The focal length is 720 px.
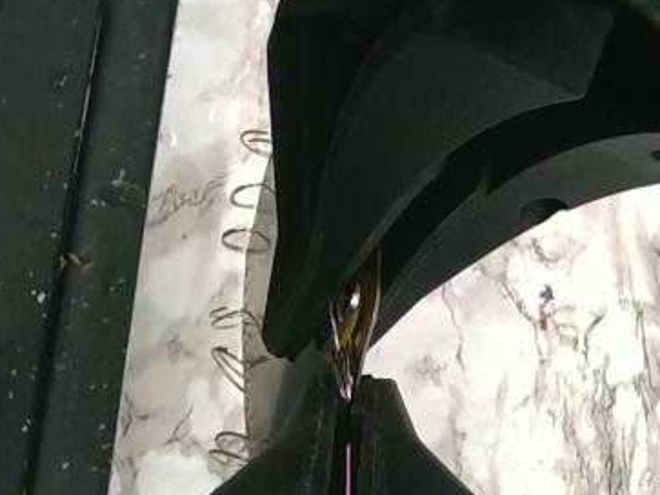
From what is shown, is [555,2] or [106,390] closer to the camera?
[555,2]

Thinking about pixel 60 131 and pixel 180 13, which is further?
pixel 180 13

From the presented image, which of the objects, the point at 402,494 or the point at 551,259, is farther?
the point at 551,259

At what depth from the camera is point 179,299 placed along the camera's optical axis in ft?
1.05

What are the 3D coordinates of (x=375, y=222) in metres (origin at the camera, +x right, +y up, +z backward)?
(0.008, 0.004, -0.131)

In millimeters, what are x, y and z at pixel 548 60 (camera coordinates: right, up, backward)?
(25, 21, -80)

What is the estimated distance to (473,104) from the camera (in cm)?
9.4

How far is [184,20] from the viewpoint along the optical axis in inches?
13.92

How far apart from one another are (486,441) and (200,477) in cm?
13.9

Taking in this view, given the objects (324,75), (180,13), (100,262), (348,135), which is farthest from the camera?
(180,13)

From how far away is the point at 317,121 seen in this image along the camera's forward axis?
152mm

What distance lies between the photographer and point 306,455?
0.319 feet

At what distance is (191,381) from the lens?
12.25 inches

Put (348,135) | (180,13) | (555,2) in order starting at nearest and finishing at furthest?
1. (555,2)
2. (348,135)
3. (180,13)

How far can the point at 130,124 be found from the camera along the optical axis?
33.8 centimetres

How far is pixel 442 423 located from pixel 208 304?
0.13m

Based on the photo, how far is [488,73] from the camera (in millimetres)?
84

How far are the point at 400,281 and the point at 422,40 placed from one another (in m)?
0.07

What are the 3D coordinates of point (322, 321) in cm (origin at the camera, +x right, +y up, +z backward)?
(-0.1, -1.6, -15.8)

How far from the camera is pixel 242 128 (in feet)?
1.14

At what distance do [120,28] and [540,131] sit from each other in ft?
0.93

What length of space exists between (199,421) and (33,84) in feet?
0.54
